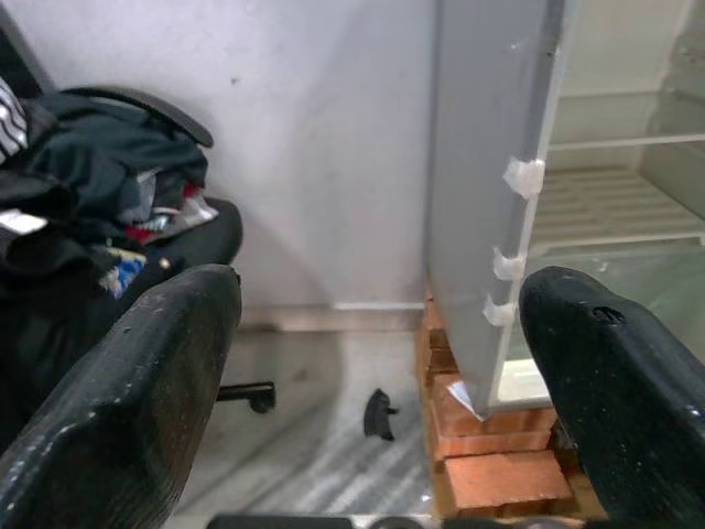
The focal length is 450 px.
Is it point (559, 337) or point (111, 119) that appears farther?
point (111, 119)

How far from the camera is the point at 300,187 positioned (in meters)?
1.023

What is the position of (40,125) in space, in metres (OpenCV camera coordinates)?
(-0.481, -0.211, 0.688)

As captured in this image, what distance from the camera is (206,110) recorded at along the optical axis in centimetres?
94.1

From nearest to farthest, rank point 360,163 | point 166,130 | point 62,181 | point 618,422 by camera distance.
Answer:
point 618,422 → point 62,181 → point 166,130 → point 360,163

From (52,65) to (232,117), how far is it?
0.363 m

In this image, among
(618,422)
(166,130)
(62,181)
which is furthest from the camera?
(166,130)

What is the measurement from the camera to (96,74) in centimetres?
90.8

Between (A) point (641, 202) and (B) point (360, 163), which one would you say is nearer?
(A) point (641, 202)

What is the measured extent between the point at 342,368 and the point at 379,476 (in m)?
0.295

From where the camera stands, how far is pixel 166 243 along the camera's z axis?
0.762 m

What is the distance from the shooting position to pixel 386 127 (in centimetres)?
94.7

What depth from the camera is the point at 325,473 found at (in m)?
0.905

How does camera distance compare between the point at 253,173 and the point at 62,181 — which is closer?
the point at 62,181

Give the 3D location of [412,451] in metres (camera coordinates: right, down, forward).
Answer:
(0.121, 0.394, 0.937)

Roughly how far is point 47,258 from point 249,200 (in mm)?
532

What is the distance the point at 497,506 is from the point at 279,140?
82.1cm

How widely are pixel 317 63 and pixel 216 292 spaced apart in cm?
89.7

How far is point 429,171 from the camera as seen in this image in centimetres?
99.4

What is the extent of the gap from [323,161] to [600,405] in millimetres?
953

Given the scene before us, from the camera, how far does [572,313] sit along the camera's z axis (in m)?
0.080

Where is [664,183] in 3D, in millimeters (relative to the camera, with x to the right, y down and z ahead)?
(573, -146, 825)

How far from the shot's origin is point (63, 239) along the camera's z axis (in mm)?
574
